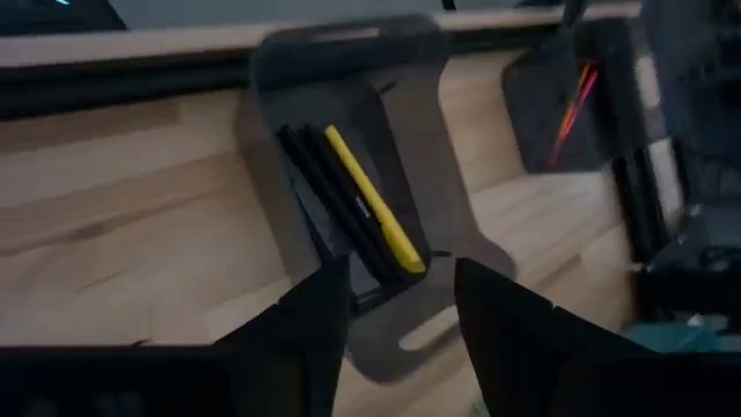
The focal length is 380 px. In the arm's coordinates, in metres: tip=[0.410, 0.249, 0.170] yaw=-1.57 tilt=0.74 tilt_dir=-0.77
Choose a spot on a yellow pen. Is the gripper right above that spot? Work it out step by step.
Yellow pen: pixel (373, 196)
Where the gripper would land: (252, 273)
Gap right in the picture: about 0.085 m
Gap up in the picture: about 0.059 m
Picture right, in the arm's axes = (cos(yaw), sin(yaw)) = (cos(-1.57), sin(-1.57)) = (0.001, -1.000)
Picture up, in the arm's axes = (-sin(yaw), cos(yaw)) = (1.000, 0.001)
Move = gap right * picture right + gap up * picture up = 0.085 * (0.001, -1.000) + 0.059 * (1.000, 0.001) = (0.059, -0.085) m
Goal = tip + move = (0.410, 0.249) + (0.059, -0.085) = (0.469, 0.164) m
Length of the move = sqrt(0.059^2 + (-0.085)^2) = 0.103 m
Lined up (within 0.02 m)? 0.103 >= 0.02, so no
